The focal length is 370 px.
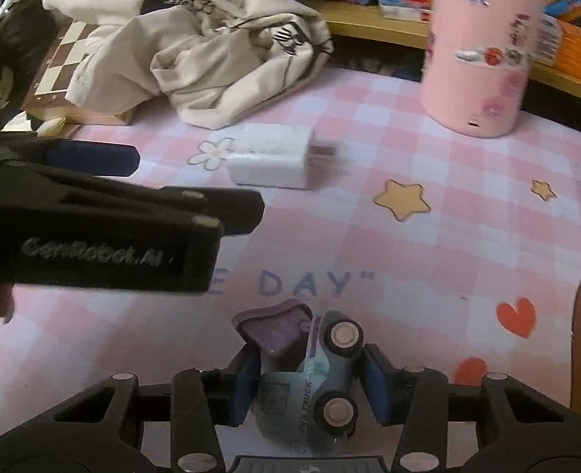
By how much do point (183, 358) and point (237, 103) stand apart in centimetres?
20.7

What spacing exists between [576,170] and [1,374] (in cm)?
44.9

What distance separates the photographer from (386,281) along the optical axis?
0.198 meters

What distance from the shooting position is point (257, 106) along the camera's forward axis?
1.011 ft

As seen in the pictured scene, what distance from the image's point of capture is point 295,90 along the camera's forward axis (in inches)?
12.74

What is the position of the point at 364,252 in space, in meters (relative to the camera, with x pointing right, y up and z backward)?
(0.042, -0.009, -0.211)

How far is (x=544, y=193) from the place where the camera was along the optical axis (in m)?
0.227

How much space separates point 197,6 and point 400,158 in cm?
21.7

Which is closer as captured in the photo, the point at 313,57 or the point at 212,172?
the point at 212,172

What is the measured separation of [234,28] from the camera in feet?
0.980

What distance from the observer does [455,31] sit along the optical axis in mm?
215

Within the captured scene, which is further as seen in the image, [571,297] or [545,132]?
[545,132]

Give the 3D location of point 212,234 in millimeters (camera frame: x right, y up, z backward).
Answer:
(-20, 1, -94)

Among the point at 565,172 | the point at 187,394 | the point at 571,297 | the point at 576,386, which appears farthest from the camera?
the point at 565,172

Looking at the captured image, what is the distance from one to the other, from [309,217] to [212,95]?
0.155 metres

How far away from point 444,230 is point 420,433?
173 millimetres

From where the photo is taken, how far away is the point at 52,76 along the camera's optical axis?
314mm

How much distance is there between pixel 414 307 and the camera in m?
0.187

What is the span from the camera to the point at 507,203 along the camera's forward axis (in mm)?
224

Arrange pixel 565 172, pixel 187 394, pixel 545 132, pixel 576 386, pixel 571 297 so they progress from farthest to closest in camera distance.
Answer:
1. pixel 545 132
2. pixel 565 172
3. pixel 571 297
4. pixel 576 386
5. pixel 187 394

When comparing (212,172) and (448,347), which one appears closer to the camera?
(448,347)

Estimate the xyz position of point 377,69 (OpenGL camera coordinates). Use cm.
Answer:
(8.5, 16.9, -34.7)

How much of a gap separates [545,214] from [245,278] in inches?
7.94
